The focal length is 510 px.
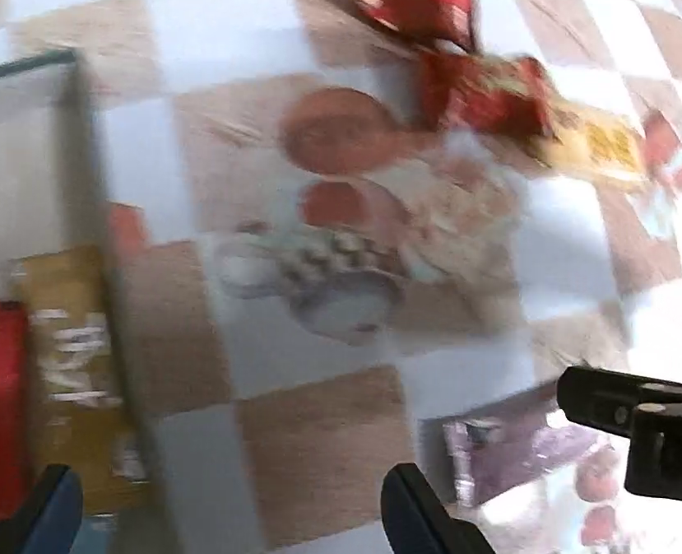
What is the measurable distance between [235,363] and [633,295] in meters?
0.204

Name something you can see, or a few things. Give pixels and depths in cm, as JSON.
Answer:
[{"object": "yellow packet", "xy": [596, 146], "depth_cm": 22.5}, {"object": "mustard-yellow bar", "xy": [77, 374], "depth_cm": 14.8}, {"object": "tabletop", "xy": [325, 439], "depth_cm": 18.4}]

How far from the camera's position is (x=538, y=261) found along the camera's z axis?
8.71 inches

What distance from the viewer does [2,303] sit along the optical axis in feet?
0.500

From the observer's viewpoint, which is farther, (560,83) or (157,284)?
(560,83)

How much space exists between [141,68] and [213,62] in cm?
3.0

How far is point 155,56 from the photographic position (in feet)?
0.627

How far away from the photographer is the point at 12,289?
0.158 m

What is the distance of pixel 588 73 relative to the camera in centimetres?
25.3

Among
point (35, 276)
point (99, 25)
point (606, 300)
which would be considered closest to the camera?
point (35, 276)

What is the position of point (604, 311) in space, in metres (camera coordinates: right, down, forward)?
(0.133, 0.013, 0.229)

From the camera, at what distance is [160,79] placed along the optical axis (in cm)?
19.0

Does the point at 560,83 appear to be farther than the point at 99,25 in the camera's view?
Yes

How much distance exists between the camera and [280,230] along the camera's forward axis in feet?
0.631

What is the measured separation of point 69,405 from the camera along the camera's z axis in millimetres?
145

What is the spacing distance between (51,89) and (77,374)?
112 millimetres

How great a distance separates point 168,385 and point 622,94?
29.4 cm

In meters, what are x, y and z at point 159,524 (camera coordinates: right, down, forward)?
(-0.063, 0.089, 0.158)
